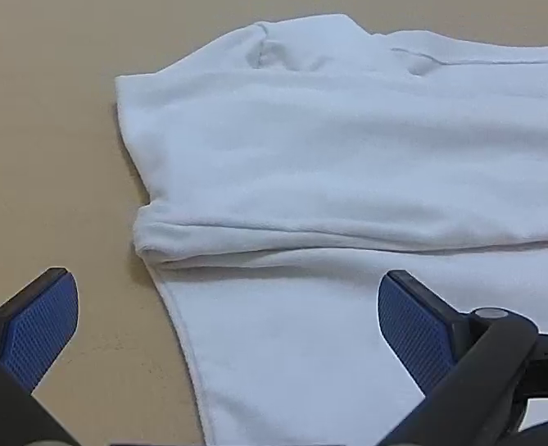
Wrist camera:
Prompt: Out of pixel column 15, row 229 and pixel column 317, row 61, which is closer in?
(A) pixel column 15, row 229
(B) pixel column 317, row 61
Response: (A)

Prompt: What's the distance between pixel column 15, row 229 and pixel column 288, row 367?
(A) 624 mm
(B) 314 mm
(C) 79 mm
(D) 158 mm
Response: (D)

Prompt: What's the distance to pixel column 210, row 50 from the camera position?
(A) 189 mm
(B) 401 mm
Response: (B)

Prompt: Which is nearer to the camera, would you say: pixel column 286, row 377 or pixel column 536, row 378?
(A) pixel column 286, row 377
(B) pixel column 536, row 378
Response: (B)

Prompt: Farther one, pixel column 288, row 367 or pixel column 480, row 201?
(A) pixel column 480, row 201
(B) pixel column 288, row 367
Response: (A)

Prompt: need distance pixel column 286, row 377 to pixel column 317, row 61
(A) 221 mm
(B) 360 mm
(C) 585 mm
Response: (A)

